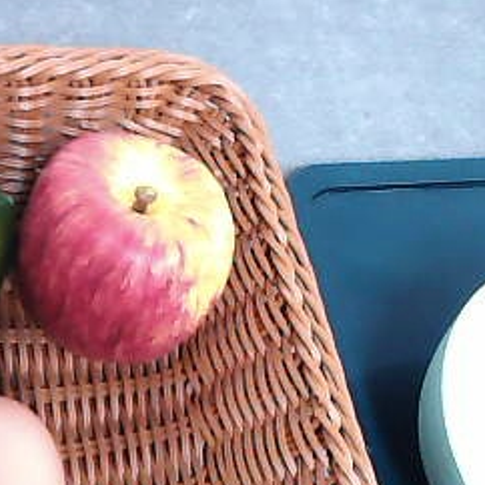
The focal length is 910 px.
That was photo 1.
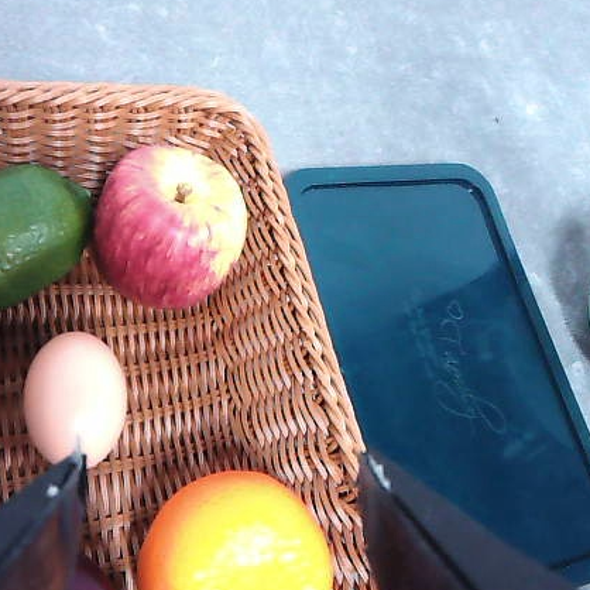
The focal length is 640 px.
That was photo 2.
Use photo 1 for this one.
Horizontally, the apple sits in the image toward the left.
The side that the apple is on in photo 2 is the left.
